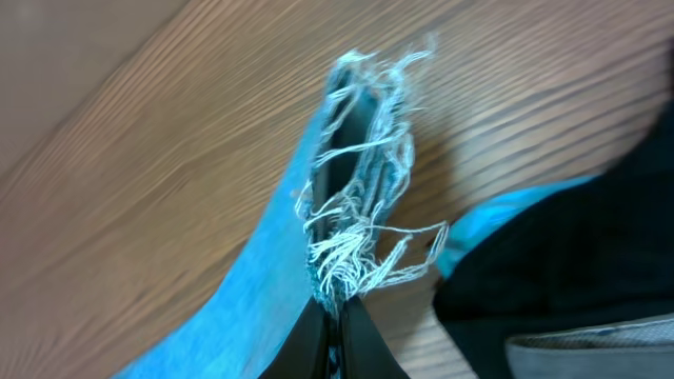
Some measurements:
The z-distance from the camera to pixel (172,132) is 36.8 centimetres.
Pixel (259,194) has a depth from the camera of 32.1 centimetres.
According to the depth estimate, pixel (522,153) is 23.2 centimetres from the camera.
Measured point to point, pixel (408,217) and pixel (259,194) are 14.0 centimetres apart.
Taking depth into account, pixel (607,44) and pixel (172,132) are 38.1 centimetres apart.
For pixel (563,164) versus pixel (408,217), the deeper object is pixel (408,217).
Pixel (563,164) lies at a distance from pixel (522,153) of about 2.5 centimetres.
